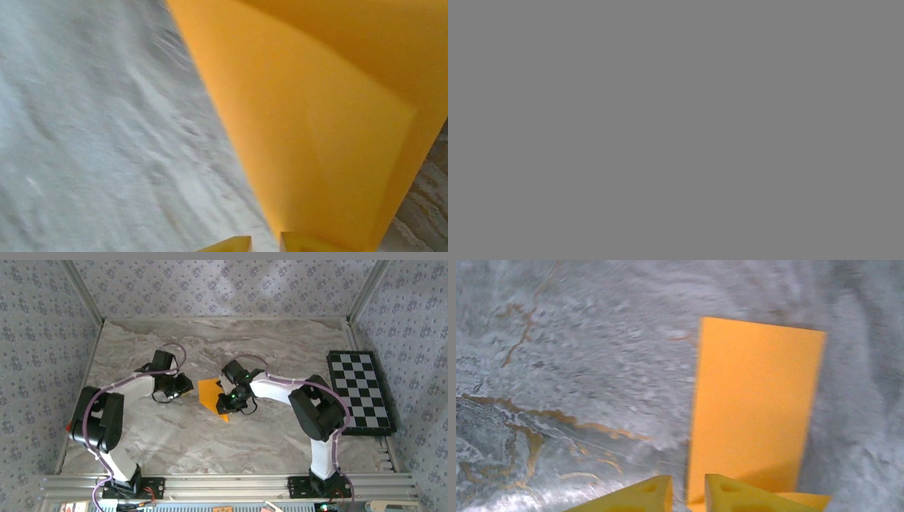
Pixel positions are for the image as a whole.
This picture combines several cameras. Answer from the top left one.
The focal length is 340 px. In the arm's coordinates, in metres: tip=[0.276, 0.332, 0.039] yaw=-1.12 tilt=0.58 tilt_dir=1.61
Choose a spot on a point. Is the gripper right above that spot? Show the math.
Point: pixel (331, 69)
Spot straight below the gripper: (285, 232)
Offset right in the picture ≈ 0.014 m
Offset up in the picture ≈ 0.049 m
Picture right, in the arm's axes = (cos(yaw), sin(yaw)) = (cos(-1.12), sin(-1.12)) = (0.436, -0.900)
Picture up, in the arm's axes = (-sin(yaw), cos(yaw)) = (0.900, 0.436)
Move = offset right × picture right + offset up × picture up = 0.014 × (0.436, -0.900) + 0.049 × (0.900, 0.436) = (0.050, 0.009) m
Target = tip + move = (0.276, 0.332) + (0.050, 0.009) = (0.326, 0.341) m
Length of the move = √(0.050² + 0.009²) = 0.051 m
Lined up (within 0.02 m)? 0.051 ≥ 0.02, so no
